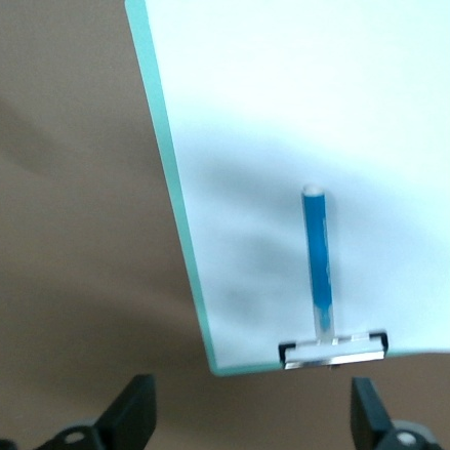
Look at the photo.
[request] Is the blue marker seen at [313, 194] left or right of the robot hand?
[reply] right
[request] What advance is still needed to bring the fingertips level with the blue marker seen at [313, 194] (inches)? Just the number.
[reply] 6.1
